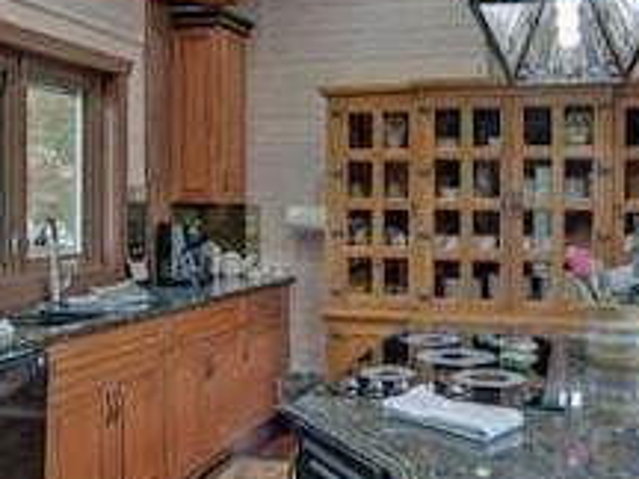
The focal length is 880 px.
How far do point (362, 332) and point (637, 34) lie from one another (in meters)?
3.00

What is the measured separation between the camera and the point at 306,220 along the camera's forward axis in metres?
5.66

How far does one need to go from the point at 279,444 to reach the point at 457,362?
2.98m

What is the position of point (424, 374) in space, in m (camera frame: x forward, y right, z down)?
(2.44, 0.30, 0.38)

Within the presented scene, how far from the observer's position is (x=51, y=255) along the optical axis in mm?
4544

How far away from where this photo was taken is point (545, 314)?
4815 mm

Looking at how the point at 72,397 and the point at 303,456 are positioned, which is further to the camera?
the point at 72,397

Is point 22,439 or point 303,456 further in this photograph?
point 22,439

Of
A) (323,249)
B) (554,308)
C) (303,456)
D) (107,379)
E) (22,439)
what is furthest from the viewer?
(323,249)

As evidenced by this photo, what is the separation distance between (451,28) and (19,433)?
143 inches

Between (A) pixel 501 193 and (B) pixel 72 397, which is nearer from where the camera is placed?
(B) pixel 72 397

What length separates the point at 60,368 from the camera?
3.38 m

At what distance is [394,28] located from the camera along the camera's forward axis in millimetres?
5630

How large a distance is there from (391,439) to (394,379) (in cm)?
52

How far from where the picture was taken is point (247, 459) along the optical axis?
499 centimetres

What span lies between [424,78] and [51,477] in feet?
10.9

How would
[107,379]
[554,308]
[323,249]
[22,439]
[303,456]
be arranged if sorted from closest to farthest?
[303,456]
[22,439]
[107,379]
[554,308]
[323,249]

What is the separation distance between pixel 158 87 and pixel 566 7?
132 inches

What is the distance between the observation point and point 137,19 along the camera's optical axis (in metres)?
5.21

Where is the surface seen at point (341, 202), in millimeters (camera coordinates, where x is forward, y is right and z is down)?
(5255, 147, -216)

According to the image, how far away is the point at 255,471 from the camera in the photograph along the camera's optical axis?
474cm

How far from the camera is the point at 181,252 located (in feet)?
17.2

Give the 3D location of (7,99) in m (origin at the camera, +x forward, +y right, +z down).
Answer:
(4.41, -1.47, -0.67)
